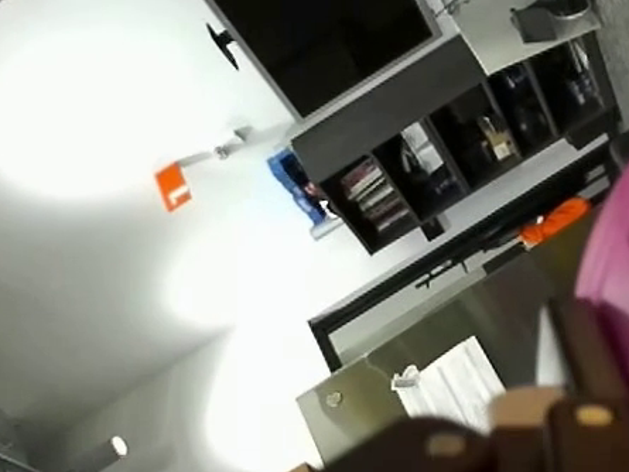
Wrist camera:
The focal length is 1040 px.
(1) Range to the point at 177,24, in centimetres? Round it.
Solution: 495 cm
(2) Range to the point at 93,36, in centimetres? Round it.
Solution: 487 cm
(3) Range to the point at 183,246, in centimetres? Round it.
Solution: 595 cm
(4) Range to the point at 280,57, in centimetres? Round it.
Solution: 487 cm
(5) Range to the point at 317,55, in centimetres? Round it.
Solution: 492 cm
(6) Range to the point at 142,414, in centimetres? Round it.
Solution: 667 cm
